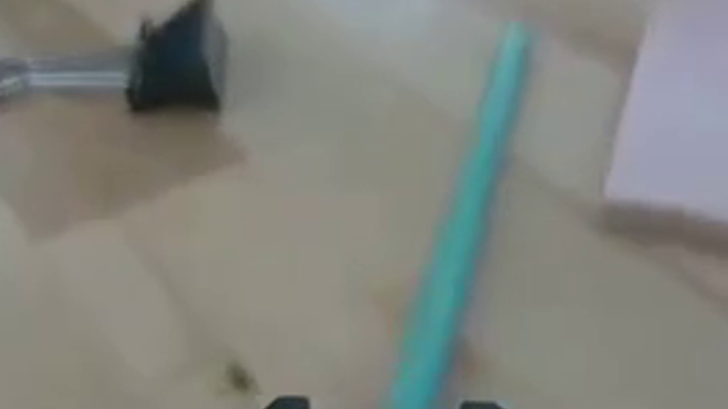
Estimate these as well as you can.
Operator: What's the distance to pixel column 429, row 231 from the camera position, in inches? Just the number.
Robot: 6.5
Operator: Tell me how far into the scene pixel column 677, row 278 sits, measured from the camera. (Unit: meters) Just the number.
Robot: 0.157
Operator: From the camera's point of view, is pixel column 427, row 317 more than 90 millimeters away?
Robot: Yes
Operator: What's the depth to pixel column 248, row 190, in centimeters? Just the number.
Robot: 17.3
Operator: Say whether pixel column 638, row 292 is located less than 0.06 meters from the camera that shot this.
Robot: No
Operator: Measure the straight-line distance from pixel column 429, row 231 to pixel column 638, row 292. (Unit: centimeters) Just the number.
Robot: 3.8
